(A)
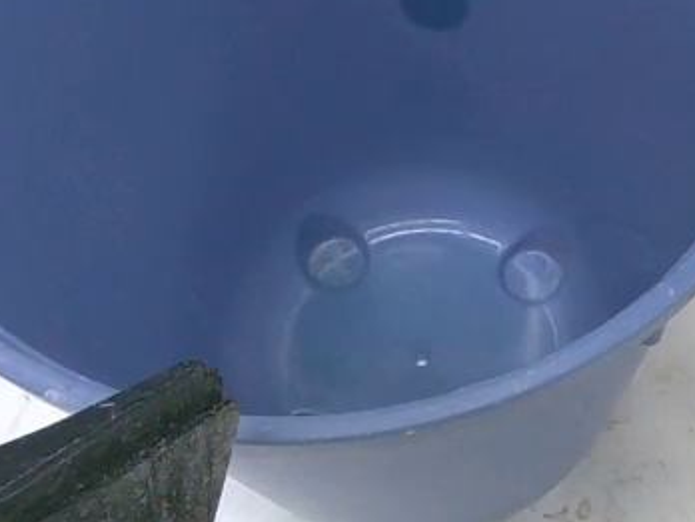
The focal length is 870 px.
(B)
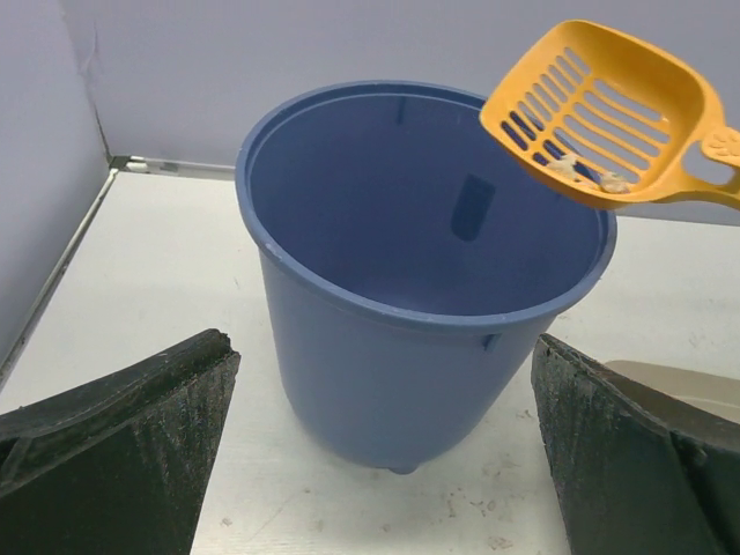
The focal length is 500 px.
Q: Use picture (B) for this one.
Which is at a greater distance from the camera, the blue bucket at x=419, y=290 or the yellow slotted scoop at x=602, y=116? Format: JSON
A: {"estimate": "blue bucket"}
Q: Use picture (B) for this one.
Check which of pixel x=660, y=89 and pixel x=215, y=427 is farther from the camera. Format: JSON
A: {"estimate": "pixel x=660, y=89"}
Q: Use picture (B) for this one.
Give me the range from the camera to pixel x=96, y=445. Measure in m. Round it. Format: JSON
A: {"estimate_m": 0.09}
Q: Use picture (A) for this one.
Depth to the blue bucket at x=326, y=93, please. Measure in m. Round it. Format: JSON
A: {"estimate_m": 0.42}
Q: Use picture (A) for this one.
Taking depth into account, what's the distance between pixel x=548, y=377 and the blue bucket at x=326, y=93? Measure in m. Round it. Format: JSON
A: {"estimate_m": 0.28}
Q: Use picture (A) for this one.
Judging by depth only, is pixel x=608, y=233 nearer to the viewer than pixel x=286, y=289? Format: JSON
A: {"estimate": true}
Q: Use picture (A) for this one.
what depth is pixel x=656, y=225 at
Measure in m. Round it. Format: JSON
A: {"estimate_m": 0.34}
